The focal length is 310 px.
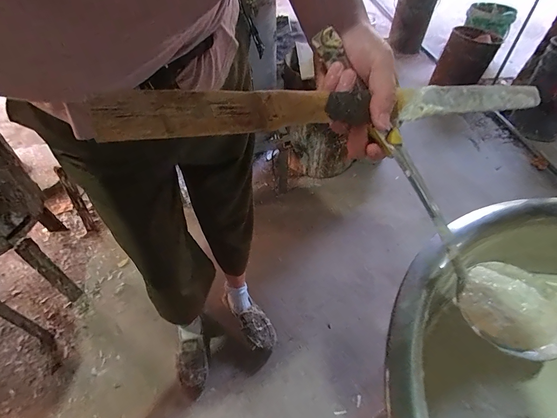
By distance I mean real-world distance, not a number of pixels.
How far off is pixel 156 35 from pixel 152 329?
985mm

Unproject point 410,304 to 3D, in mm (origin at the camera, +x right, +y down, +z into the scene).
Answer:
(136, 97, 320)

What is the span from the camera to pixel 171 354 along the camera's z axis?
95.3 centimetres

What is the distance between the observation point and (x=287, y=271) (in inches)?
46.67

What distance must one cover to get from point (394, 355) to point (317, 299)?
0.859 metres

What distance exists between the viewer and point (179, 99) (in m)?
0.197

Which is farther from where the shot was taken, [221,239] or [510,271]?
[221,239]

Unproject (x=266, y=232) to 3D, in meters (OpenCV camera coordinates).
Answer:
(-0.050, 0.096, 1.281)

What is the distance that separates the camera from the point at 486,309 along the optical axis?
11.77 inches

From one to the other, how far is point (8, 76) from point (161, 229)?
379mm

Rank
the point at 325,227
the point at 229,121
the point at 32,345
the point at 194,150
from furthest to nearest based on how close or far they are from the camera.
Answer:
the point at 325,227
the point at 32,345
the point at 194,150
the point at 229,121

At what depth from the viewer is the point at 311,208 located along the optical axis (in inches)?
55.80

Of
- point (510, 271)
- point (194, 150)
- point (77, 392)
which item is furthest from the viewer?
point (77, 392)

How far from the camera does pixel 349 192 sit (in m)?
1.493

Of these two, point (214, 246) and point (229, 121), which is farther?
point (214, 246)

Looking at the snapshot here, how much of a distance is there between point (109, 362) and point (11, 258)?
0.591 metres

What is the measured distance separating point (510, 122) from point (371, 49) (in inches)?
86.75

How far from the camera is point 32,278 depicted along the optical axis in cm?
115.1

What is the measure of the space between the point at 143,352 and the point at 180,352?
0.136 m

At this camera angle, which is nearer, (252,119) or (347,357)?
(252,119)

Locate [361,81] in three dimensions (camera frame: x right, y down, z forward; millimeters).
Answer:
(70, -109, 265)

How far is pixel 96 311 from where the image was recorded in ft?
3.495

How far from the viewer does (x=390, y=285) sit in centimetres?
113.9
